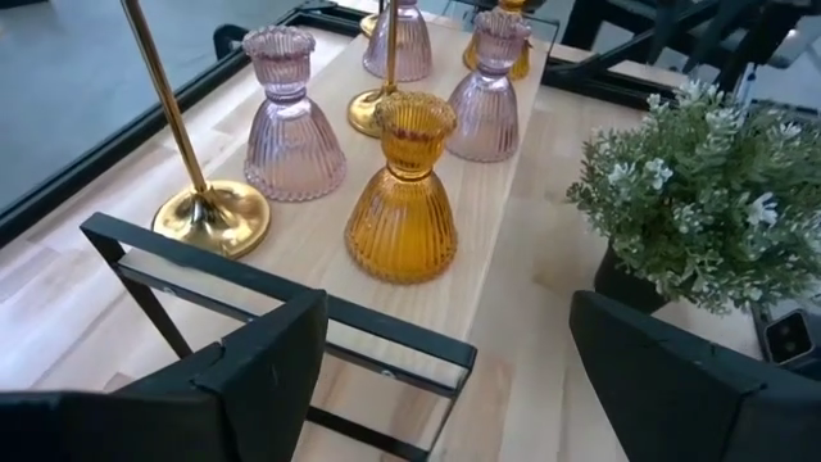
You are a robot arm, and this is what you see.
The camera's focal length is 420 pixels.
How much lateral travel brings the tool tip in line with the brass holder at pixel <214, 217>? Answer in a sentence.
It's 127 millimeters to the left.
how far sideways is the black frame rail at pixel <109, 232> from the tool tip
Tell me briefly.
Probably 164 millimeters to the left.
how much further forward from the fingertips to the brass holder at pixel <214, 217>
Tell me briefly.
Approximately 133 millimeters.
